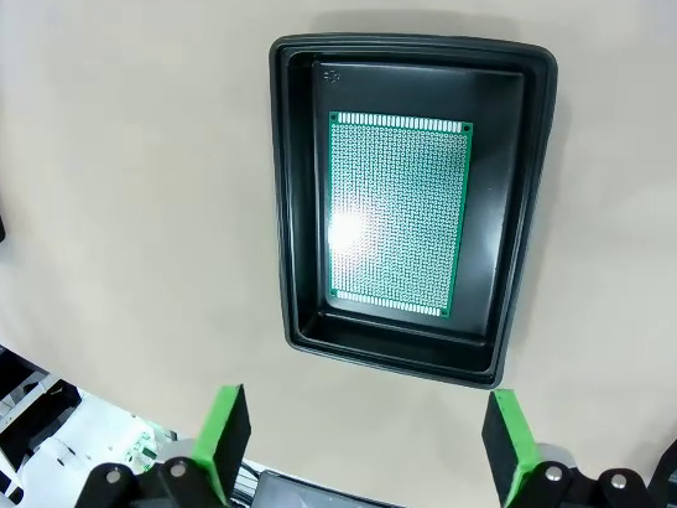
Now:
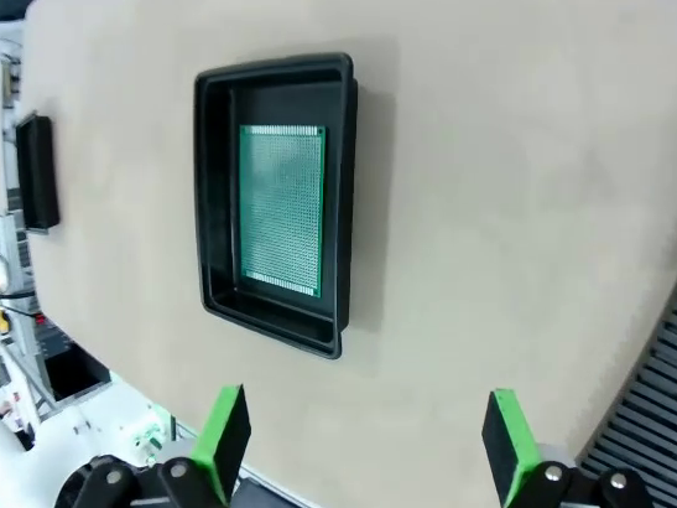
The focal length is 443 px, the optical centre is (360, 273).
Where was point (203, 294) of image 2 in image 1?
[289, 327]
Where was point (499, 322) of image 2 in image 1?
[646, 326]
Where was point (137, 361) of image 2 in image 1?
[149, 392]
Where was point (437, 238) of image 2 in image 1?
[600, 252]
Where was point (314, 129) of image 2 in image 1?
[455, 125]
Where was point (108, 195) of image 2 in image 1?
[84, 201]
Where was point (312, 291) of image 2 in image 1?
[439, 312]
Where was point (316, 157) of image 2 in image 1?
[457, 159]
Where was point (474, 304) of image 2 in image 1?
[627, 312]
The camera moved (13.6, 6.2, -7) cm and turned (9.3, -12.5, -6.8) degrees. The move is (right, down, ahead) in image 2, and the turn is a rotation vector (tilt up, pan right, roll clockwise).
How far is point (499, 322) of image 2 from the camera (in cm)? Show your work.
In image 1: (646, 326)
Lens distortion: too large to triangulate
Depth by eye ≈ 25.3 cm
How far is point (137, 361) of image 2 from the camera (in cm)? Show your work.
In image 1: (149, 392)
Lens distortion: too large to triangulate
Depth by eye ≈ 50.9 cm
